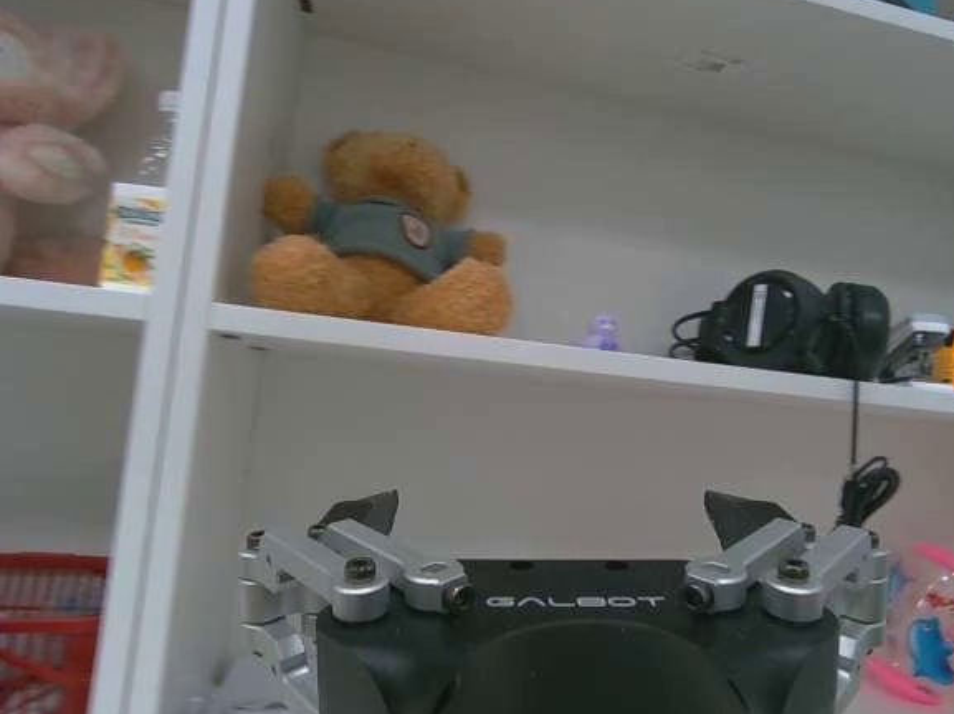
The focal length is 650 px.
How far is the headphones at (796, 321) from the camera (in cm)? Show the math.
Actual span ≈ 16.5 cm
Edge pixels: (701, 310), (886, 333)
Span in the image = √((886 − 701)² + (333 − 310)²) = 186 px
Depth = focal length × actual span ÷ span in the image = 650 × 16.5 ÷ 186 = 57.7 cm
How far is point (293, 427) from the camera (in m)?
0.659
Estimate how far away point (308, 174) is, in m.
0.671
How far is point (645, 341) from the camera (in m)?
0.757
